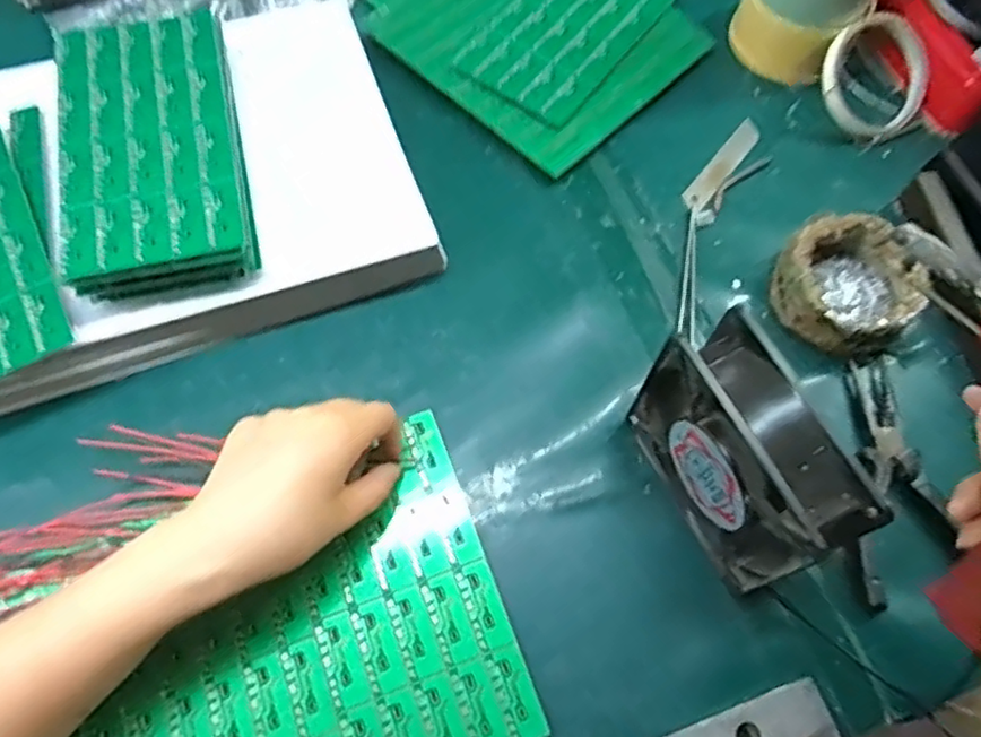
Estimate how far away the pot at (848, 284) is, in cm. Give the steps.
Edges: (769, 284), (929, 284)
Real size ≈ 10.5 cm
Apparent size = 929 − 769 = 160 px
Focal length ≈ 720 px
Distance = focal length × real size ÷ apparent size = 720 × 10.5 ÷ 160 = 47.2 cm
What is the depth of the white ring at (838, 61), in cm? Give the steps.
Edges: (875, 11), (875, 144)
Real size ≈ 9.9 cm
Apparent size = 144 − 11 = 133 px
Distance = focal length × real size ÷ apparent size = 720 × 9.9 ÷ 133 = 53.6 cm
